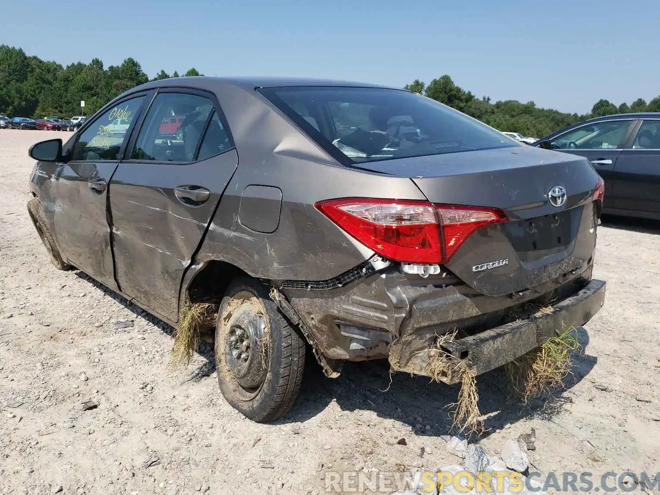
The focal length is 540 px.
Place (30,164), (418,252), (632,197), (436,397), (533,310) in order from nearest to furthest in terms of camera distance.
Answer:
(418,252) < (533,310) < (436,397) < (632,197) < (30,164)

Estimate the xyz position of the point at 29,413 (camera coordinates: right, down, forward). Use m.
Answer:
(-1.65, 0.91, 2.98)

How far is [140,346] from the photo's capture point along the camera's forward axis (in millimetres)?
3809

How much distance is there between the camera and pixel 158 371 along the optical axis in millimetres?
3488

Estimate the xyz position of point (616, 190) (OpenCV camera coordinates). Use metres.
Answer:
(3.97, -0.78, 7.45)

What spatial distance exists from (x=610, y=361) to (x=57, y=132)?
173 ft

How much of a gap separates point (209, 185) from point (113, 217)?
3.91 ft

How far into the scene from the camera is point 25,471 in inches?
98.8

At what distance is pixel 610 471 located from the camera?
8.29 feet

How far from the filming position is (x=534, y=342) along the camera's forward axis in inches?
101

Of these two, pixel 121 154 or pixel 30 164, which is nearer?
pixel 121 154

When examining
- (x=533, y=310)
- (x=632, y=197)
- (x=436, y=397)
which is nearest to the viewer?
(x=533, y=310)

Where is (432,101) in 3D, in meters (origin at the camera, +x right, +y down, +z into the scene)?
(0.71, -1.01, 3.74)

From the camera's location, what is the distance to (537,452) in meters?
2.66

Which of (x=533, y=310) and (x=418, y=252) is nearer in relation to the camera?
(x=418, y=252)

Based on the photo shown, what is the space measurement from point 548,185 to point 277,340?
4.89ft

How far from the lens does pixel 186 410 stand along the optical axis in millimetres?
3047

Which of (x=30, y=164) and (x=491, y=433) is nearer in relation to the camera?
(x=491, y=433)

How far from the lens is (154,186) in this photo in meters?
3.18

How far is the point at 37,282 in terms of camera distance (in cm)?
506

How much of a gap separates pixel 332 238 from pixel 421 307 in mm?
463

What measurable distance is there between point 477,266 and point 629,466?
129cm

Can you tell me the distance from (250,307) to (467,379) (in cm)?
118
